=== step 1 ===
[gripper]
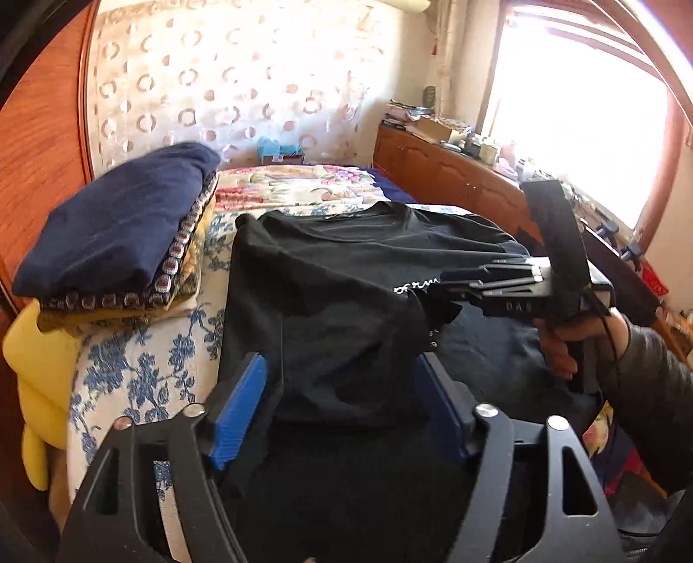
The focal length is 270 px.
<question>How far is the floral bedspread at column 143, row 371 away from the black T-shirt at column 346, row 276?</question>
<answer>198 millimetres</answer>
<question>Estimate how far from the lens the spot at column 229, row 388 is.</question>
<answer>86 millimetres</answer>
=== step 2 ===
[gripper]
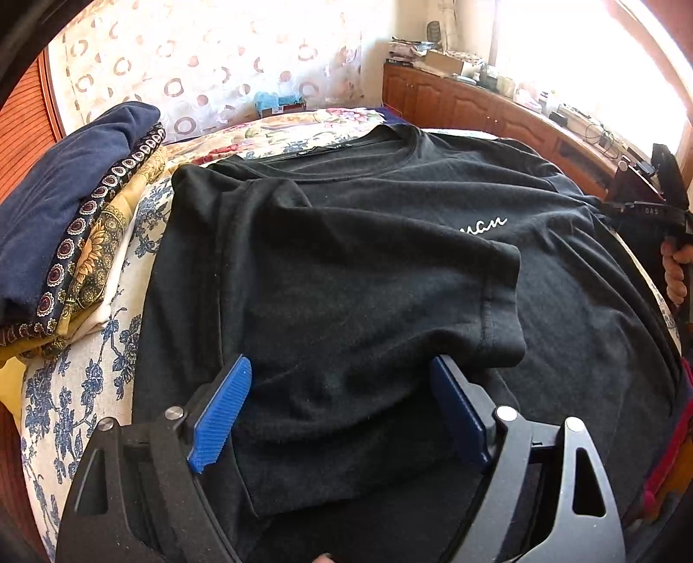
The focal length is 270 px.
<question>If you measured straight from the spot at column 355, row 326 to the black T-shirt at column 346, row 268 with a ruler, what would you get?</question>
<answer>40 millimetres</answer>
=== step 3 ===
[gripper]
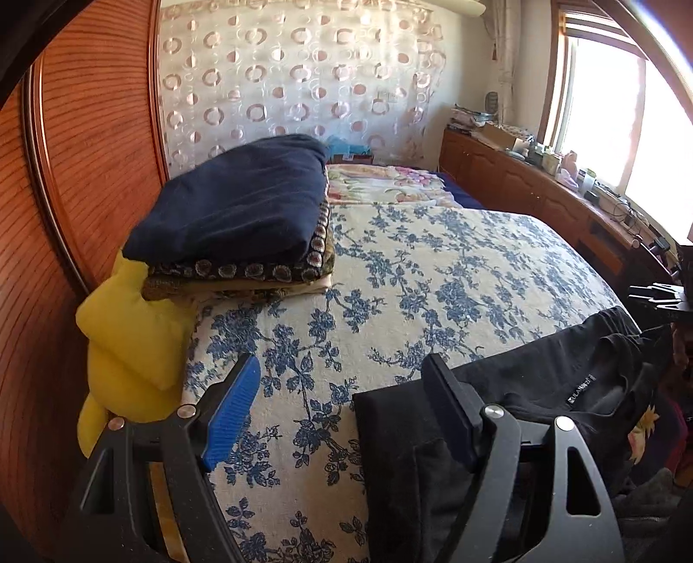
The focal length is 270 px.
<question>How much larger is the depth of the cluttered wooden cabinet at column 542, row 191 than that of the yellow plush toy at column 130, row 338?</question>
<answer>926 millimetres</answer>
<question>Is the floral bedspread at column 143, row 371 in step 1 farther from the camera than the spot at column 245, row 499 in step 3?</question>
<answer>yes</answer>
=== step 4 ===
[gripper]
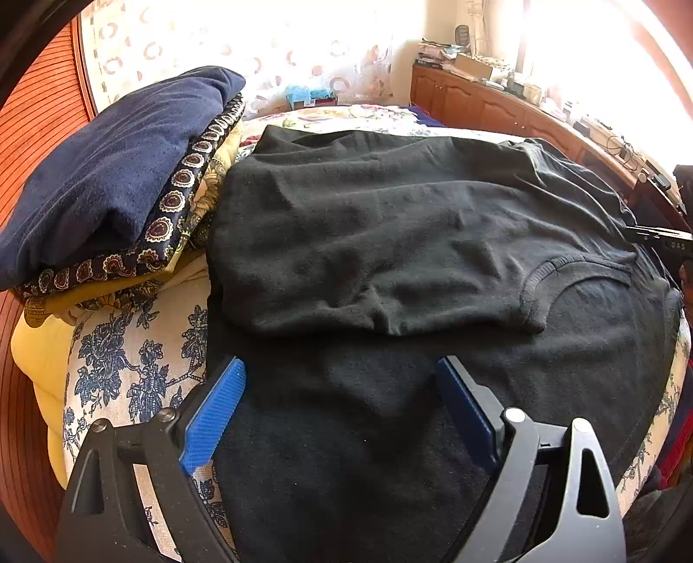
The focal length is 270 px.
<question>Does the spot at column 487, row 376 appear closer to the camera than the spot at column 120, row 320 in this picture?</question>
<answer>yes</answer>
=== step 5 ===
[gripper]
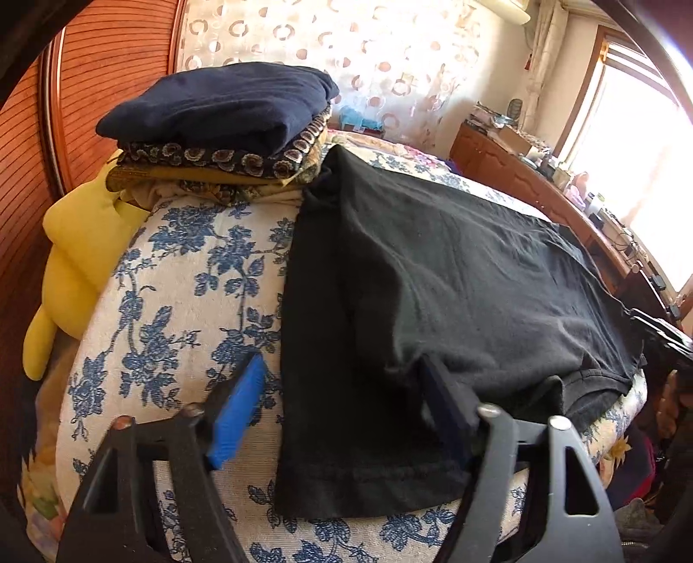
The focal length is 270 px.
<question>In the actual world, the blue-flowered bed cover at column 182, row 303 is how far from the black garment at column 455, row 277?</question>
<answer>175 millimetres</answer>
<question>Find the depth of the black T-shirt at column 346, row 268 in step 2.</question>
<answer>150 millimetres</answer>
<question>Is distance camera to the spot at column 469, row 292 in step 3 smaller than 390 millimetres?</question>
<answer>yes</answer>
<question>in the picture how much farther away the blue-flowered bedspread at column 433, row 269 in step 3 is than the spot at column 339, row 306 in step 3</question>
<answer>53 millimetres</answer>
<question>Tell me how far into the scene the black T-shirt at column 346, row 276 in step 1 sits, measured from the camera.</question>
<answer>248 millimetres</answer>
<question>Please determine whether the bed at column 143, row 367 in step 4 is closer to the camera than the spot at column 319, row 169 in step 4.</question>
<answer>yes</answer>
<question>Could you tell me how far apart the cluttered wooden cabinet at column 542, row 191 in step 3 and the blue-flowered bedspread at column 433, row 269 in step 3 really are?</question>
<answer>1534 millimetres</answer>
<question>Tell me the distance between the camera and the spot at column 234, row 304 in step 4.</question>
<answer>116 millimetres</answer>
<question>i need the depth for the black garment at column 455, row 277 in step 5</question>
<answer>176 millimetres</answer>
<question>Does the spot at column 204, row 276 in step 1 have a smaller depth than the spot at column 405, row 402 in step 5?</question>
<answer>no</answer>
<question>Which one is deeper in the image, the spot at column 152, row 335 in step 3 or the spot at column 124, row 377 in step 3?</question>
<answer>the spot at column 152, row 335 in step 3</answer>
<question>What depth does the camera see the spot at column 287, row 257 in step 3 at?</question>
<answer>206 millimetres</answer>
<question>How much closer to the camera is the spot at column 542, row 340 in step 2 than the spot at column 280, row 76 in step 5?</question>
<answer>79 millimetres</answer>
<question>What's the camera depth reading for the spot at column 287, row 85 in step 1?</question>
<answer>1490 millimetres</answer>
